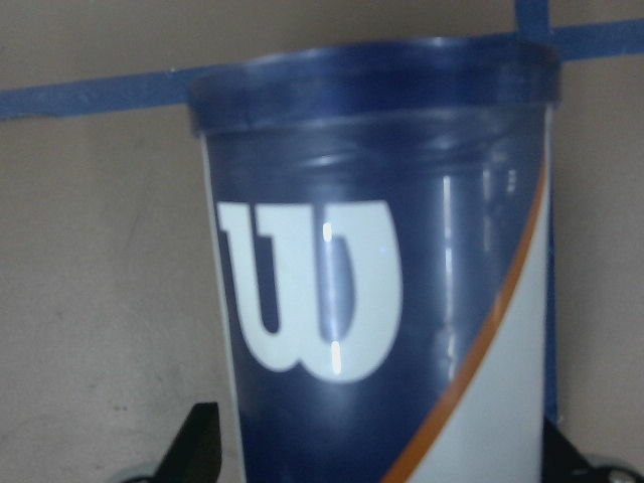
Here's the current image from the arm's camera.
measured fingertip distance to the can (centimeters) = 11.0
